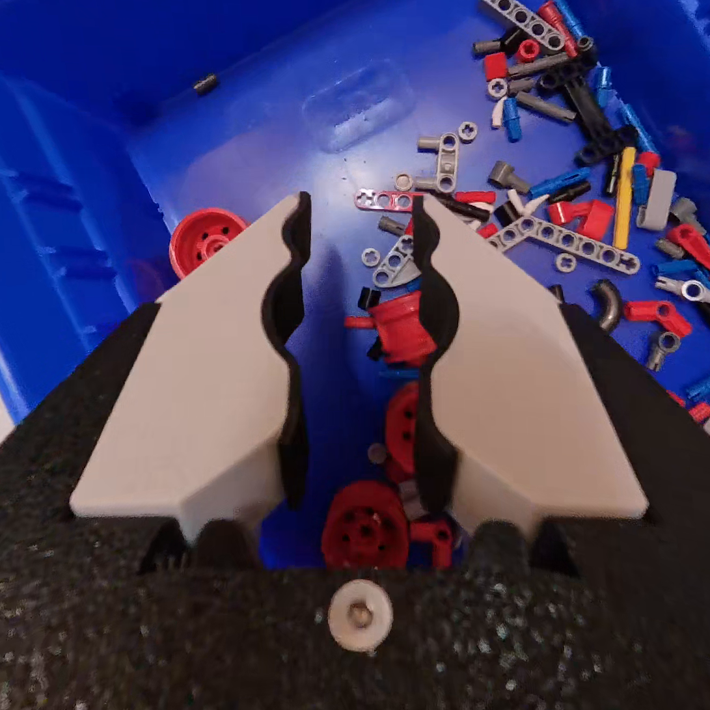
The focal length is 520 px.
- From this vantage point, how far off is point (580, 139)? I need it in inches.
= 7.5
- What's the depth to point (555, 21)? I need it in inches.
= 7.0
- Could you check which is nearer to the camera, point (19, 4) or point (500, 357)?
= point (500, 357)
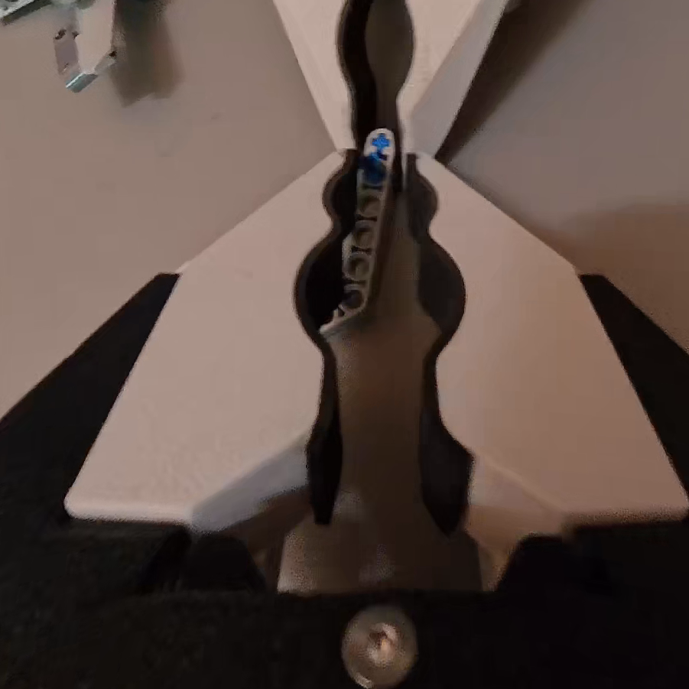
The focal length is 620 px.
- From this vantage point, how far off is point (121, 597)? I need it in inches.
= 2.5
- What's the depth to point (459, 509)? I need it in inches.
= 3.2
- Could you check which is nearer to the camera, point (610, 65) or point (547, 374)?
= point (547, 374)
